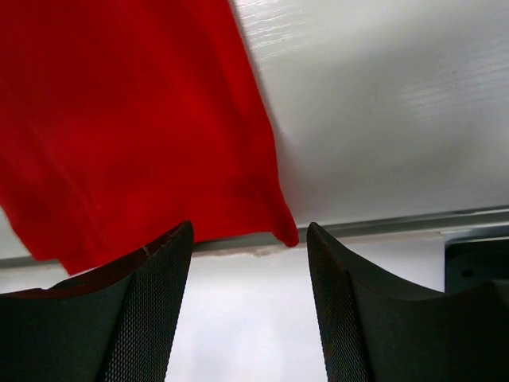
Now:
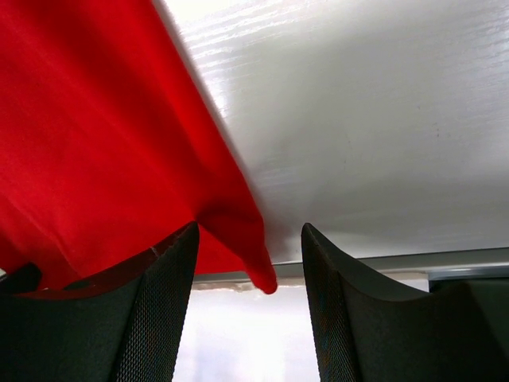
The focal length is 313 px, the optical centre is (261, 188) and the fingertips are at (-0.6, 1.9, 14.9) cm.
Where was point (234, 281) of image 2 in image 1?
[253, 247]
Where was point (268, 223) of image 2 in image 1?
[293, 183]
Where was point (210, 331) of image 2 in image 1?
[221, 302]
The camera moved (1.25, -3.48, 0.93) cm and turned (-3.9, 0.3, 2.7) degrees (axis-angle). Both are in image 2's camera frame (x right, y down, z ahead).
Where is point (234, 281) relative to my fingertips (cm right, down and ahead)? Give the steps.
Same point in image 1: (253, 247)
Lens distortion: small
Corrected for the turn = (253, 247) rotated by (3.9, -0.3, -2.7) degrees = (254, 226)
Parallax in y = 226 − 281 = -55 px
Pixels from centre = 226 − 188 = 38 px
Depth = (focal length × move down − pixels from centre × move ahead) ÷ parallax = (313 × (-3.48) − 38 × 0.93) ÷ (-55) = (-1089.24 − 35.34) ÷ (-55) = -1124.58 ÷ (-55) = 20.4 cm
Right of the camera = (x − centre x) × depth ÷ focal length = (234 − 261) × 20.4 ÷ 313 = -1.8 cm
Down from the camera = (y − centre y) × depth ÷ focal length = (281 − 188) × 20.4 ÷ 313 = 6.1 cm
From the fingertips = (right, down, depth) − fingertips = (-1.8, 6.1, 20.4) − (-0.6, 1.9, 14.9) = (-1.2, 4.2, 5.5) cm
Would the fingertips close on that exact spot? no
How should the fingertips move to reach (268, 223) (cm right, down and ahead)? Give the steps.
Same point in image 1: (293, 183)
Lens distortion: small
Corrected for the turn = (293, 183) rotated by (3.9, -0.3, -2.7) degrees = (291, 160)
Parallax in y = 160 − 223 = -63 px
Pixels from centre = 160 − 188 = -28 px
Depth = (focal length × move down − pixels from centre × move ahead) ÷ parallax = (313 × (-3.48) − (-28) × 0.93) ÷ (-63) = (-1089.24 − (-26.04)) ÷ (-63) = -1063.2 ÷ (-63) = 16.9 cm
Right of the camera = (x − centre x) × depth ÷ focal length = (268 − 261) × 16.9 ÷ 313 = 0.4 cm
Down from the camera = (y − centre y) × depth ÷ focal length = (223 − 188) × 16.9 ÷ 313 = 1.9 cm
From the fingertips = (right, down, depth) − fingertips = (0.4, 1.9, 16.9) − (-0.6, 1.9, 14.9) = (1.0, 0.0, 2.0) cm
Would the fingertips close on that exact spot? maybe
